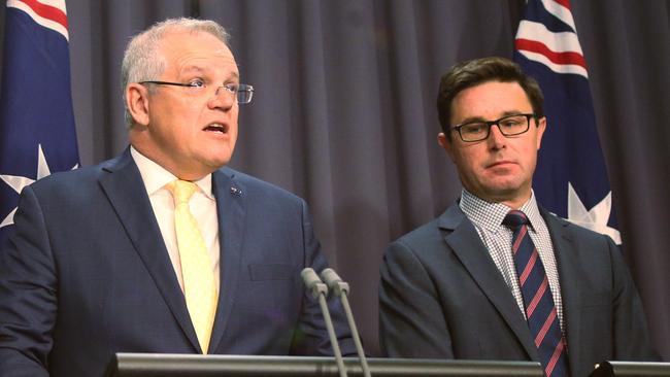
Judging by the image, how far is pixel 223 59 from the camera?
5.34 metres

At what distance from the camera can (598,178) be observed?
281 inches

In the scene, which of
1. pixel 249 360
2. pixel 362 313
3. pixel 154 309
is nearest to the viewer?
pixel 249 360

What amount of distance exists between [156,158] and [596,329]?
1346 millimetres

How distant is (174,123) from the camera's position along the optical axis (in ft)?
17.0

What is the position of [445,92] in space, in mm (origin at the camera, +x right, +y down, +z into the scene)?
(360, -313, 6109)

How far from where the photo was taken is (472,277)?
5.40 m

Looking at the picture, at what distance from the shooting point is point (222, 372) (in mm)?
3035

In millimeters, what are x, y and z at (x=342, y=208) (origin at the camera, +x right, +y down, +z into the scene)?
(29, 75, 7023)

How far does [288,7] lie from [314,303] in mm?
2258

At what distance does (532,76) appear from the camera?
7203mm

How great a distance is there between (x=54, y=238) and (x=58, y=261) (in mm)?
66

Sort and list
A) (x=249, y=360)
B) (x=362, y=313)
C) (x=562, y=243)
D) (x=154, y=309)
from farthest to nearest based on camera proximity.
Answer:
(x=362, y=313), (x=562, y=243), (x=154, y=309), (x=249, y=360)

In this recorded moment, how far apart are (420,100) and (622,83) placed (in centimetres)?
98

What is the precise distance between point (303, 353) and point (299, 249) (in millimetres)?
347

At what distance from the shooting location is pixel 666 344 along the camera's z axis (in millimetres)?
7328

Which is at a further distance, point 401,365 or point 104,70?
point 104,70

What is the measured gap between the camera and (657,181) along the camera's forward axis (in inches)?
305

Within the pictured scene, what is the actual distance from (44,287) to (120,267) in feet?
0.70

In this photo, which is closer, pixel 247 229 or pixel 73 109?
pixel 247 229

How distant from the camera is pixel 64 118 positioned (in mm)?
5867

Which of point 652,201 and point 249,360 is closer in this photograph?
point 249,360

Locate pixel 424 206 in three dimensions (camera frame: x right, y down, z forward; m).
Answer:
(0.34, 0.07, 7.18)
